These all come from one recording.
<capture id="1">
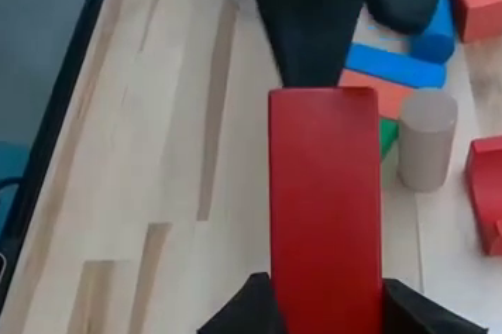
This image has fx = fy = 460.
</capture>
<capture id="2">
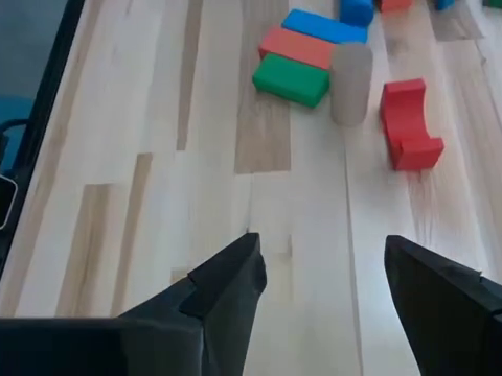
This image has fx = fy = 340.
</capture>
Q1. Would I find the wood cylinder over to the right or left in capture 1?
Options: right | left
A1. right

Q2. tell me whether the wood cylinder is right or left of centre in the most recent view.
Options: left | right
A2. right

